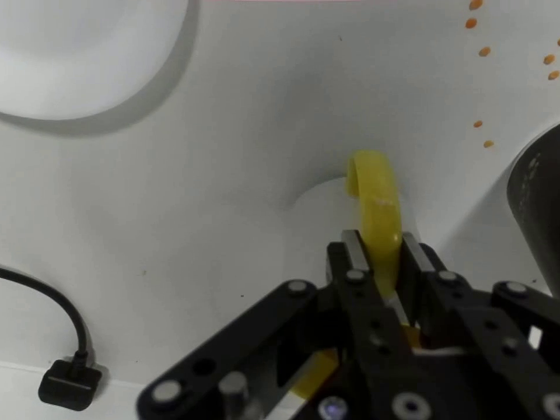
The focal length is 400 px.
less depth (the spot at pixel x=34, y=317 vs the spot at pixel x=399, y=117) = spot at pixel x=399, y=117
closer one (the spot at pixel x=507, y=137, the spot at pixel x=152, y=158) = spot at pixel x=507, y=137
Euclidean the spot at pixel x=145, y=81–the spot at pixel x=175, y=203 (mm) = 94
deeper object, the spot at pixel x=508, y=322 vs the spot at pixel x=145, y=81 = spot at pixel x=145, y=81
